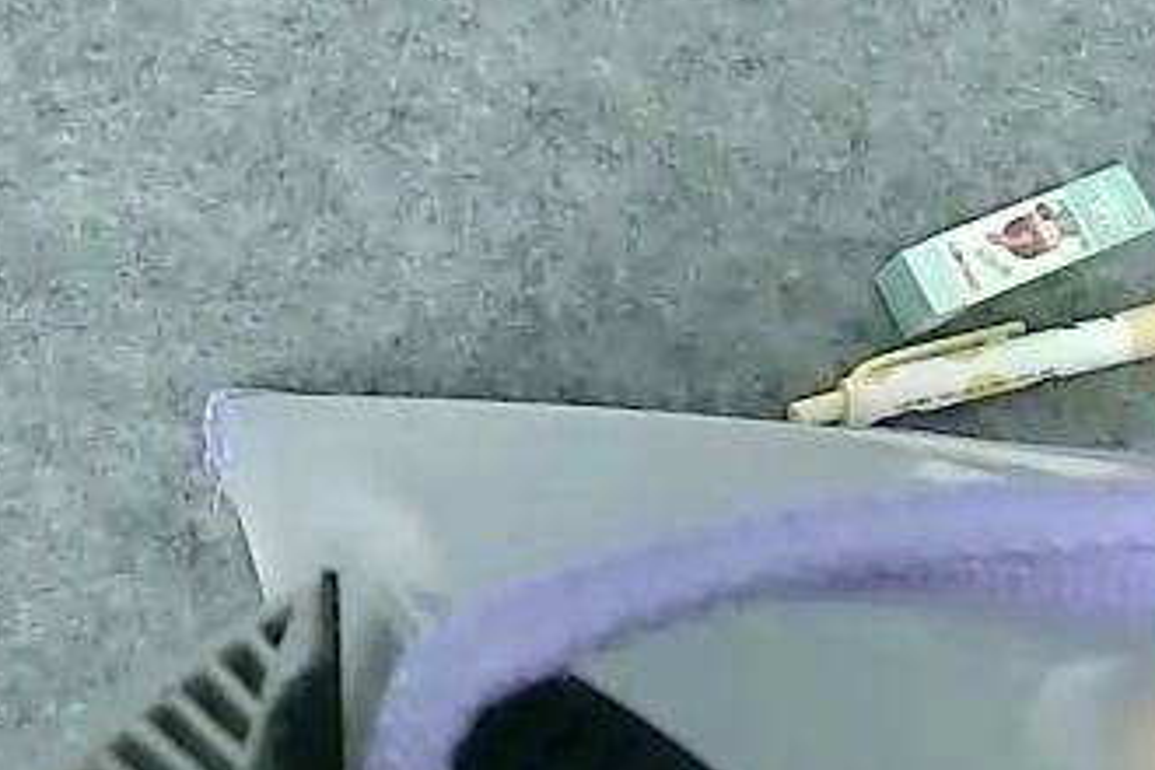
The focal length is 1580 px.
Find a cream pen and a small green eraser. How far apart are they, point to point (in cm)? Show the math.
Cream pen: at (1093, 341), depth: about 32.9 cm
Small green eraser: at (1013, 250), depth: about 32.8 cm
Difference in the image plane: about 2.5 cm
Depth difference = 32.9 - 32.8 = 0.1 cm
Distance = sqrt(difference in the image plane^2 + depth difference^2) = sqrt(2.5^2 + 0.1^2) = 2.5 cm
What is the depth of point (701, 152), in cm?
33.8
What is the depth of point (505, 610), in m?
0.104
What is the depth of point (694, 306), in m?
0.327
